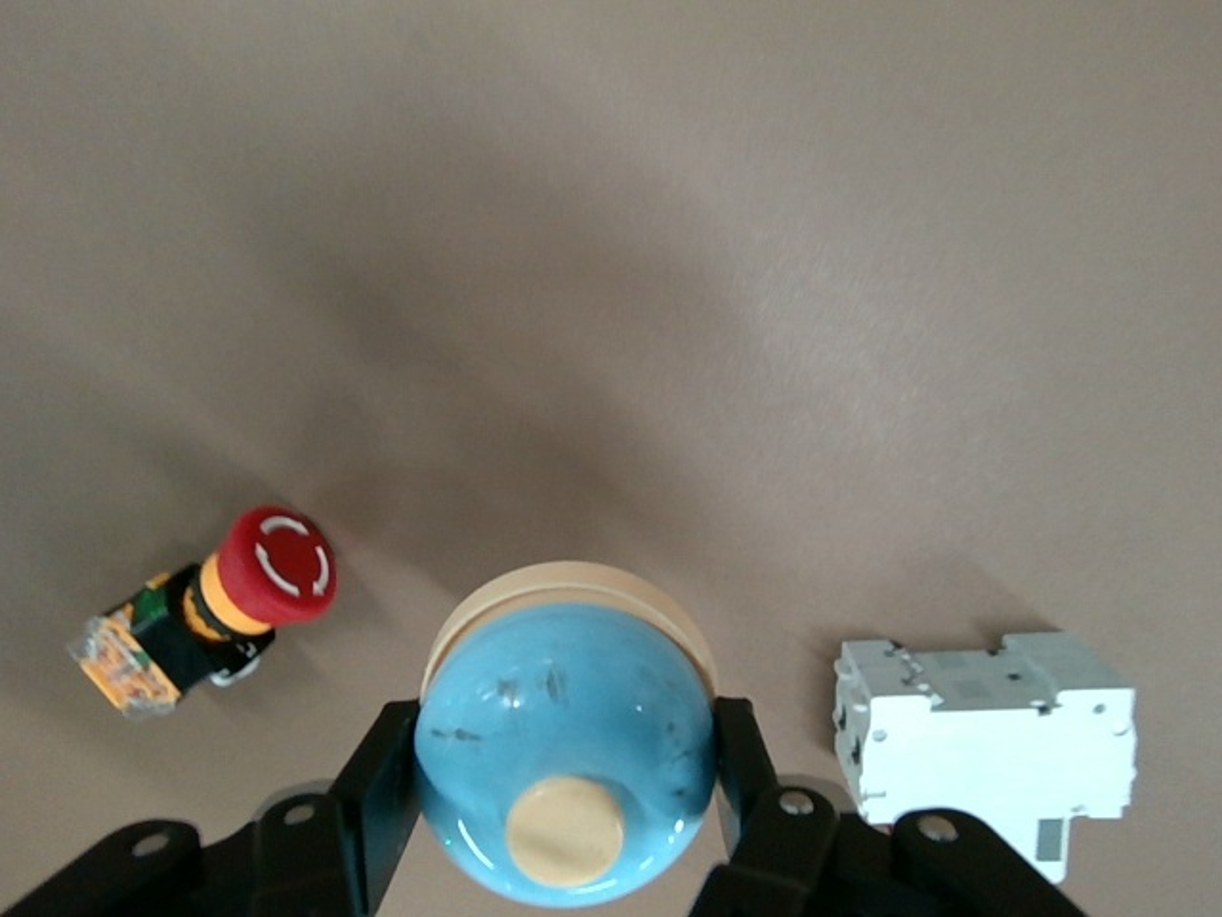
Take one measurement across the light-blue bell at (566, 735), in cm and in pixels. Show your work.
Real size ≈ 5.5 cm
Edges: (415, 735), (713, 735)
Apparent size = 713 − 415 = 298 px
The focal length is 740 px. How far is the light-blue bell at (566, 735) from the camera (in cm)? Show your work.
Distance = focal length × real size / apparent size = 740 × 5.5 / 298 = 13.7 cm
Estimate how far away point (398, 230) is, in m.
0.218
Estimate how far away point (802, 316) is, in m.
0.218
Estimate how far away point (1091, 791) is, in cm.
21.4
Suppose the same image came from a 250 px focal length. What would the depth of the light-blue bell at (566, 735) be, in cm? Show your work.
Distance = focal length × real size / apparent size = 250 × 5.5 / 298 = 4.6 cm
